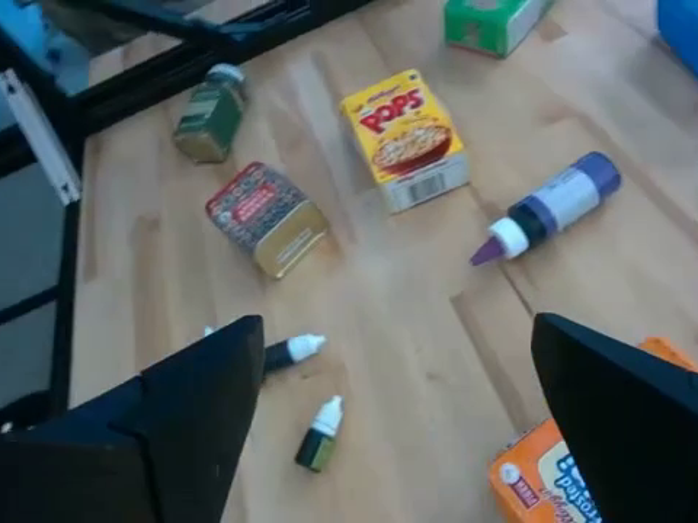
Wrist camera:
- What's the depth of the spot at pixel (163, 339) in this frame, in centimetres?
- Around 39.9 centimetres
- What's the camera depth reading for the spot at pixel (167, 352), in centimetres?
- Around 39.0 centimetres
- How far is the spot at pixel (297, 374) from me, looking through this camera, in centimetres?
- Around 34.5 centimetres
